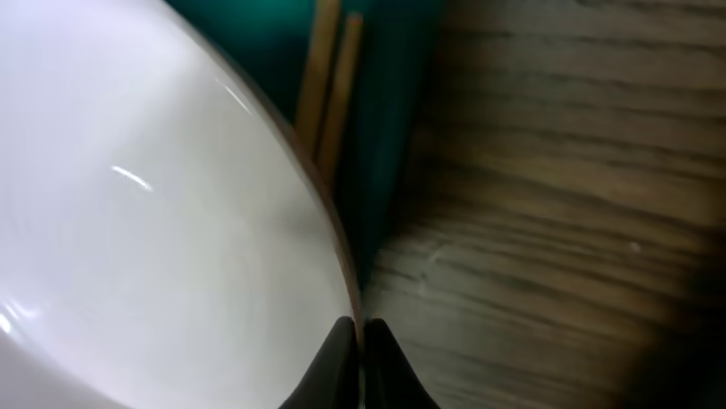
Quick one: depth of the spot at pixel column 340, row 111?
It's 10.3 centimeters away.
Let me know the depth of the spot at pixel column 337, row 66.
I'd say 9.8 centimeters.
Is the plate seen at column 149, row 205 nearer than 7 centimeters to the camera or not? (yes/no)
no
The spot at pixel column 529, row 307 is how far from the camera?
Approximately 11.5 centimeters.
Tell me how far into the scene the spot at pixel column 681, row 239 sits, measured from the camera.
The depth is 9.9 centimeters.
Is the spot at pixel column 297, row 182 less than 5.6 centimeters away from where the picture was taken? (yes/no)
no
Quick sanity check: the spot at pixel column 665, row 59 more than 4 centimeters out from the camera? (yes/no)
yes
